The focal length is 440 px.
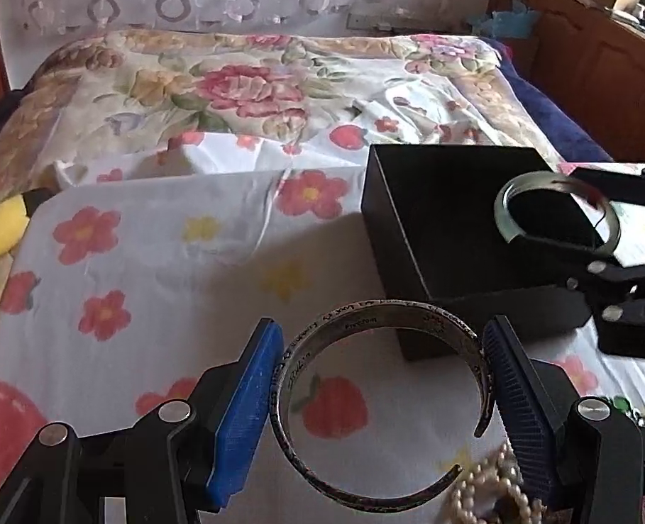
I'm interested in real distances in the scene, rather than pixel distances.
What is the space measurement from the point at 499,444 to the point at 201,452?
182 mm

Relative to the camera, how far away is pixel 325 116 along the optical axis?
91.1 cm

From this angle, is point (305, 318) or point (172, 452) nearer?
point (172, 452)

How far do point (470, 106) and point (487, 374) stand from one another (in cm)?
105.4

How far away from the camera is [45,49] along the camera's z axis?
5.196 ft

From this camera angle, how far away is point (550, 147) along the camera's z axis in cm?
92.1

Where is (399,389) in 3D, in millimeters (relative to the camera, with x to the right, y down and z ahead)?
(39, 69, 224)

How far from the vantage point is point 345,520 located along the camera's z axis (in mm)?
177

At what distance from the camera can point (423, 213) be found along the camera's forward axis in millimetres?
304

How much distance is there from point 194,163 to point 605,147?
1545 mm

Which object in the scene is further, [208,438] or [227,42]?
[227,42]

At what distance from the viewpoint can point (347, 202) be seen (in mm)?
321

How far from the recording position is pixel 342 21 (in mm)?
1874

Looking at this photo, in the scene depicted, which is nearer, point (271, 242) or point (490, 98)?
point (271, 242)

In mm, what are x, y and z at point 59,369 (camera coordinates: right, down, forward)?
(-153, 64, 214)

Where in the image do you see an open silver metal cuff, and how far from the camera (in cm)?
(382, 408), 21.8 cm

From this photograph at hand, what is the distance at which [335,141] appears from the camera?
0.840 meters

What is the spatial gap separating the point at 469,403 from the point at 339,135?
2.359ft
